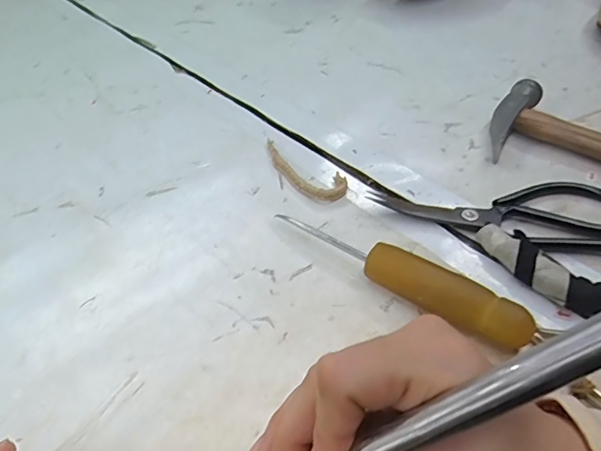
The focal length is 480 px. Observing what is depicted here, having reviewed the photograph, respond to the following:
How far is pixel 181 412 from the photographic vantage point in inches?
10.69

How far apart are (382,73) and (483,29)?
0.464 feet

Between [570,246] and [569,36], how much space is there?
0.295 m

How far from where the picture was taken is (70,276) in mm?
338

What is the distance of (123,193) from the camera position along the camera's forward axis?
39.0 cm

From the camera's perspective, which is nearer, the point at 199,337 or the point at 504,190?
the point at 199,337

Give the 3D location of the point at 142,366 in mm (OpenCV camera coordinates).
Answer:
(-96, 85, 291)

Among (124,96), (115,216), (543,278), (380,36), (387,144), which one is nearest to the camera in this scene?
(543,278)

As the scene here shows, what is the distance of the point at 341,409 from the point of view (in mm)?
153

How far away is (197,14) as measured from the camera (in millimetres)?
610

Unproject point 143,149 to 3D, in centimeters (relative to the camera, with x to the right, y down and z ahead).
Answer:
(-13.8, -6.7, 42.3)

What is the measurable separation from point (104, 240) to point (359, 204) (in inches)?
7.66

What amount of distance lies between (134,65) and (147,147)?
0.153m

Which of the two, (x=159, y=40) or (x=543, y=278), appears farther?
(x=159, y=40)

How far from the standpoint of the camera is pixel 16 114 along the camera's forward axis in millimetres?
465

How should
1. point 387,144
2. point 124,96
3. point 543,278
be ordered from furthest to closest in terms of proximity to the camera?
point 124,96, point 387,144, point 543,278

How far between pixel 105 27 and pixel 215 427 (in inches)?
20.27

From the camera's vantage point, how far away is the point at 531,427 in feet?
0.512

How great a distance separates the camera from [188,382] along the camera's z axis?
282mm

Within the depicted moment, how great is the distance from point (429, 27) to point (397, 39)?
1.69 inches

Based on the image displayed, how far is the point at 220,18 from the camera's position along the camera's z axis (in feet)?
1.947

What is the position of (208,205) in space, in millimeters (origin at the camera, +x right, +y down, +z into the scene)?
(-72, -16, 380)

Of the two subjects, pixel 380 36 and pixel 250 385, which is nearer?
pixel 250 385
